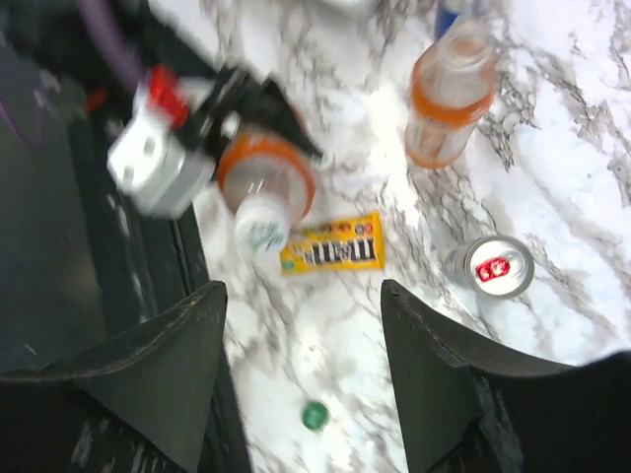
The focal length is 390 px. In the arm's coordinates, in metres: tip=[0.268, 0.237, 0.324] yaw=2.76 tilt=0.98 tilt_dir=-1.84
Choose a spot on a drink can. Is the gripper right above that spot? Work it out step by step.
Drink can: at (494, 265)
Where the gripper would land: (355, 281)
Gap right in the image ≈ 0.117 m
Gap up in the image ≈ 0.012 m
Image right, in the arm's axes = (cos(yaw), sin(yaw)) = (cos(2.76), sin(2.76)) = (-0.928, 0.372)
Image up, in the arm's axes = (-sin(yaw), cos(yaw)) = (-0.372, -0.928)
Move = gap right × image right + gap up × image up = 0.117 × (-0.928, 0.372) + 0.012 × (-0.372, -0.928) = (-0.113, 0.032) m
Target = tip + move = (0.268, 0.237) + (-0.113, 0.032) = (0.155, 0.269) m
Distance to move = √((-0.113)² + 0.032²) = 0.117 m
Lined up (within 0.02 m)? 0.117 ≥ 0.02, so no
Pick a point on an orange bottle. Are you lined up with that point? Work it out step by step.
Orange bottle: at (455, 76)
Where the gripper would land: (355, 281)
Gap right in the image ≈ 0.082 m
Gap up in the image ≈ 0.135 m
Image right, in the arm's axes = (cos(yaw), sin(yaw)) = (cos(2.76), sin(2.76)) = (-0.928, 0.372)
Image up, in the arm's axes = (-sin(yaw), cos(yaw)) = (-0.372, -0.928)
Move = gap right × image right + gap up × image up = 0.082 × (-0.928, 0.372) + 0.135 × (-0.372, -0.928) = (-0.126, -0.095) m
Target = tip + move = (0.268, 0.237) + (-0.126, -0.095) = (0.142, 0.142) m
Distance to move = √((-0.126)² + (-0.095)²) = 0.158 m
Lined up (within 0.02 m)? 0.158 ≥ 0.02, so no
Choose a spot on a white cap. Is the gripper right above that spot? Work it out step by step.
White cap: at (261, 219)
Where the gripper would land: (355, 281)
Gap right in the image ≈ -0.031 m
Gap up in the image ≈ 0.035 m
Image right, in the arm's axes = (cos(yaw), sin(yaw)) = (cos(2.76), sin(2.76)) = (-0.928, 0.372)
Image up, in the arm's axes = (-sin(yaw), cos(yaw)) = (-0.372, -0.928)
Move = gap right × image right + gap up × image up = -0.031 × (-0.928, 0.372) + 0.035 × (-0.372, -0.928) = (0.016, -0.044) m
Target = tip + move = (0.268, 0.237) + (0.016, -0.044) = (0.284, 0.193) m
Distance to move = √(0.016² + (-0.044)²) = 0.047 m
Lined up (within 0.02 m)? 0.047 ≥ 0.02, so no
